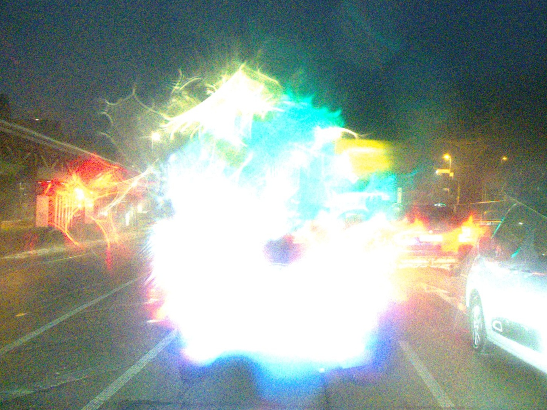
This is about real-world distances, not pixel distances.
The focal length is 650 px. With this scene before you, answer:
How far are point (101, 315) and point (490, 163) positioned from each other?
3055 cm

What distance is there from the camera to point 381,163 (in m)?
48.1

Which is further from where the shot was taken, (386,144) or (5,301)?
(386,144)

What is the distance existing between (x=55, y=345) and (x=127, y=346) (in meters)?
0.94

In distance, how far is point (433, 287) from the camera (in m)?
14.7

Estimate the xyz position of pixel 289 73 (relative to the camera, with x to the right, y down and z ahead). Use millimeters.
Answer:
(125, -982, 5108)

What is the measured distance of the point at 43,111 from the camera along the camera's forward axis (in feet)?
184

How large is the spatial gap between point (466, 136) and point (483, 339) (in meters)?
40.2

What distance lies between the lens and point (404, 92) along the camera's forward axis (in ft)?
155

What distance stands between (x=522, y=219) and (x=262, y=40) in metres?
2.76

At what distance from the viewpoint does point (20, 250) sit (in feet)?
76.3

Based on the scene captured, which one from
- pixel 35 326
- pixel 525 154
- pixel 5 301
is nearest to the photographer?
pixel 35 326

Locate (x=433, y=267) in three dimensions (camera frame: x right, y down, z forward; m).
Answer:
(3.70, 1.38, 14.88)

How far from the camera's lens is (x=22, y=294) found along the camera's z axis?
12.2 metres

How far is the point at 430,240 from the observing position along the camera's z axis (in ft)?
49.0

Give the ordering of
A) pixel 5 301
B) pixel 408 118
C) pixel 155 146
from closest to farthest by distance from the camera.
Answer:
pixel 5 301 < pixel 155 146 < pixel 408 118

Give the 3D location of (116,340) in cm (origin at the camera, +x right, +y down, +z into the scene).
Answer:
(-184, 151, 778)

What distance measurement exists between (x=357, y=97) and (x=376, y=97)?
143cm

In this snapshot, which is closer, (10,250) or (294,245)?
(294,245)

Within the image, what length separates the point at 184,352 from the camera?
5.22m

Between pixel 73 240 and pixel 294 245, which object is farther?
pixel 73 240

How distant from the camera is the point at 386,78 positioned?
47422 mm

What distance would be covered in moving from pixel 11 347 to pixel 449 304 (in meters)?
6.89
